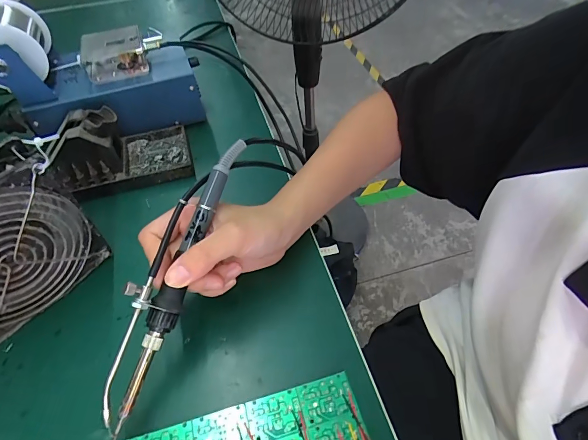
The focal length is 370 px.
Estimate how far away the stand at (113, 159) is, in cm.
38.7
